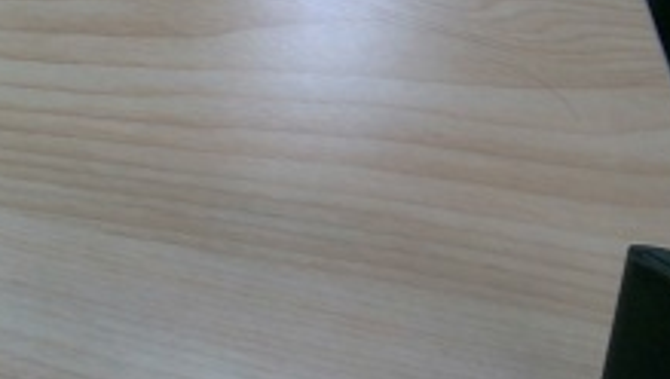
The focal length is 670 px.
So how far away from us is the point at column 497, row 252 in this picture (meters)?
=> 0.147 m
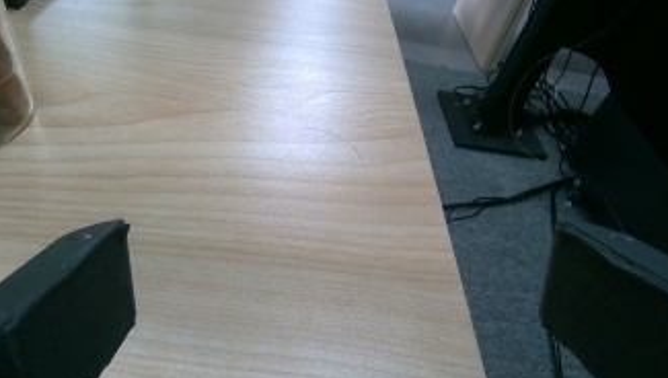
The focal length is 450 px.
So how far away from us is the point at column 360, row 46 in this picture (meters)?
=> 0.267 m
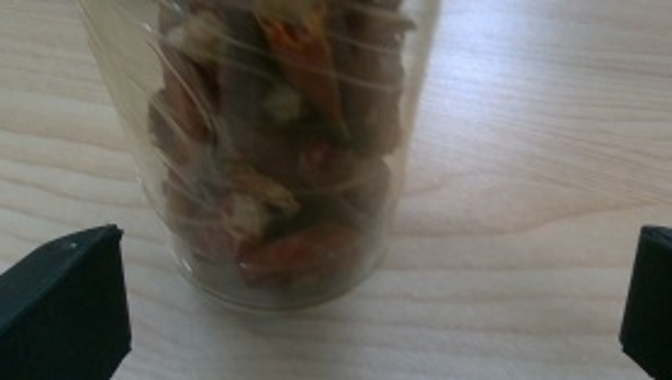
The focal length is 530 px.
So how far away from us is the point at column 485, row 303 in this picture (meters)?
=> 0.137 m
